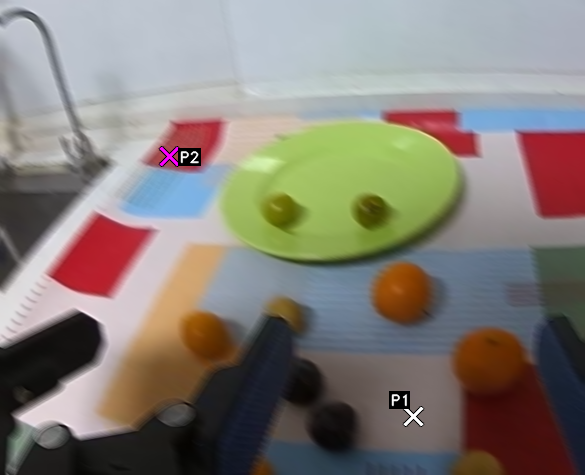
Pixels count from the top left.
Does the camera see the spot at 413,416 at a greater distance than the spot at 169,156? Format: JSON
{"result": false}
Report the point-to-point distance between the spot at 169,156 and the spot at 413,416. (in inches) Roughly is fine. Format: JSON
{"result_in": 17}
